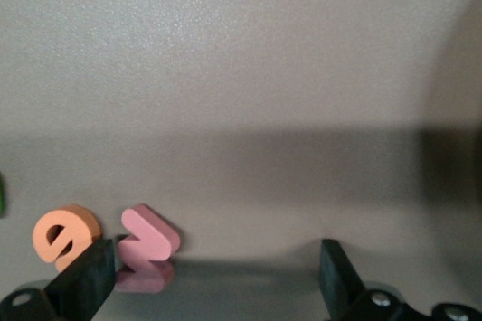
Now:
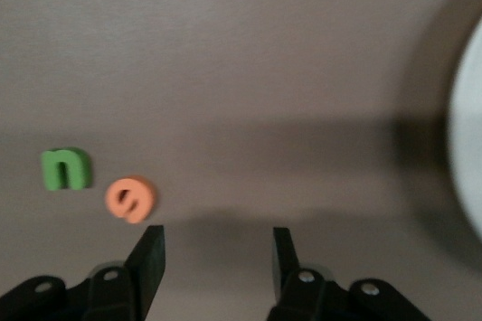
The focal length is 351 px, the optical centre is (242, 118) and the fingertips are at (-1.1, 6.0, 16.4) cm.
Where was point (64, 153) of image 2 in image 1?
out of view
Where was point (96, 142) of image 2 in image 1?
[13, 157]
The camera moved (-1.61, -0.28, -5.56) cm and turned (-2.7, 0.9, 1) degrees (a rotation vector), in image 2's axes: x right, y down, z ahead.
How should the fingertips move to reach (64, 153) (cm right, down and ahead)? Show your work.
In image 1: out of view, so can't triangulate
Depth by eye ≈ 19.8 cm
Right of the camera = (x - centre x) × depth / focal length = (64 - 242) × 19.8 / 351 = -10.0 cm
Down from the camera = (y - centre y) × depth / focal length = (153 - 118) × 19.8 / 351 = 2.0 cm
Offset = (right, down, depth) - fingertips = (-10.0, 2.0, 19.8) - (-1.1, 6.0, 16.4) = (-8.9, -4.0, 3.4) cm
If I closed now, would that point be between the fingertips? no
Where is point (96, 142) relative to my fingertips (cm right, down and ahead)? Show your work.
In image 1: (13, 157)
Lens distortion: small
Without the rotation = (13, 157) rotated by (2.7, -0.9, -1) degrees = (7, 145)
Parallax in x = 7 - 96 = -89 px
Pixels from centre = 7 - 242 = -235 px
Depth = (focal length × move right - pixels from centre × move ahead) / parallax = (351 × (-1.61) - (-235) × (-5.56)) / (-89) = (-565.11 - 1306.6) / (-89) = -1871.71 / (-89) = 21.0 cm
Right of the camera = (x - centre x) × depth / focal length = (96 - 242) × 21.0 / 351 = -8.7 cm
Down from the camera = (y - centre y) × depth / focal length = (142 - 118) × 21.0 / 351 = 1.4 cm
Offset = (right, down, depth) - fingertips = (-8.7, 1.4, 21.0) - (-1.1, 6.0, 16.4) = (-7.6, -4.6, 4.6) cm
If I closed now, would that point be between the fingertips? no
